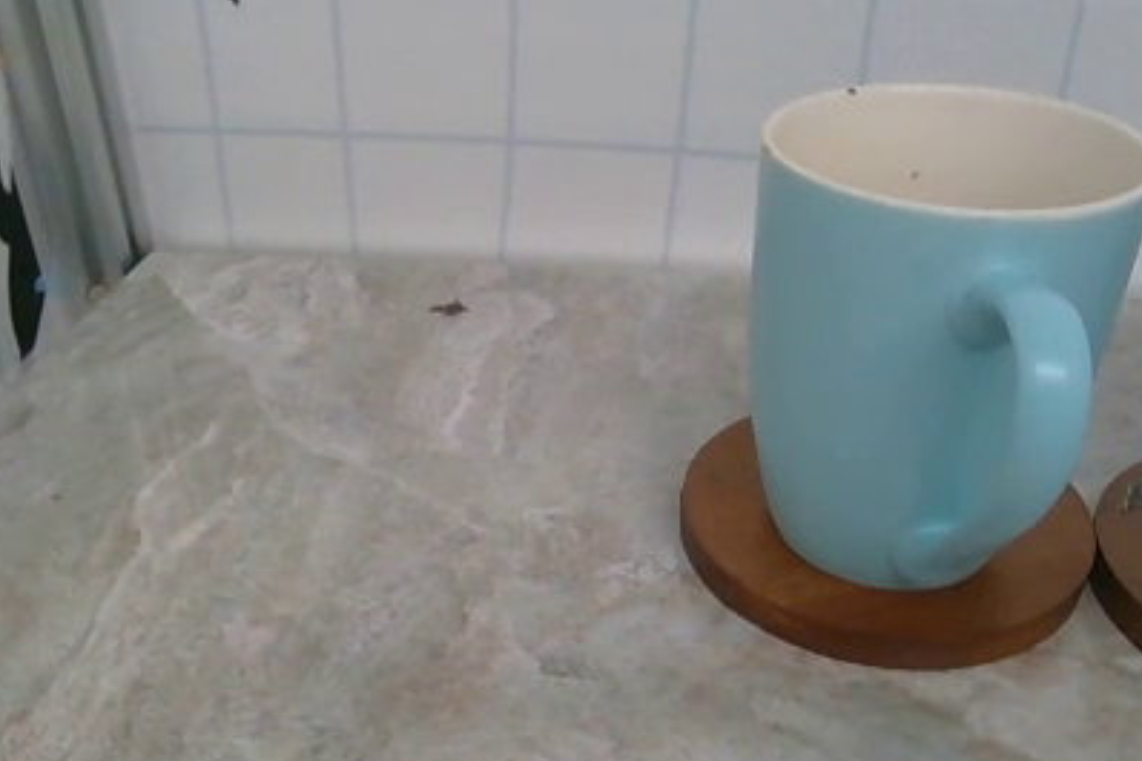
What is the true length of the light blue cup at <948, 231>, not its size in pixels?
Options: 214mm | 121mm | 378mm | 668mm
121mm

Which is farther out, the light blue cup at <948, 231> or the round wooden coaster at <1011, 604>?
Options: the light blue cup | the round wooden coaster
the round wooden coaster

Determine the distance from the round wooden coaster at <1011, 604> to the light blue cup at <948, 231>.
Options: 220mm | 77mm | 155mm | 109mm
109mm

